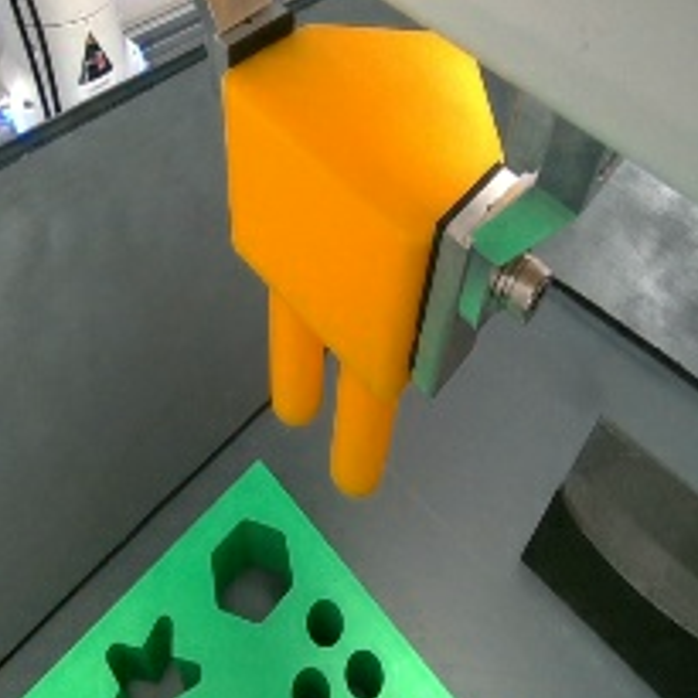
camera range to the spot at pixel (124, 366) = 376 mm
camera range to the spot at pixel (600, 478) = 428 mm
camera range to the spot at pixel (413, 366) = 131 mm
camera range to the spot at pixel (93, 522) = 360 mm
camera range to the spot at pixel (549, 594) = 390 mm
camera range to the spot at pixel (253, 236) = 148 mm
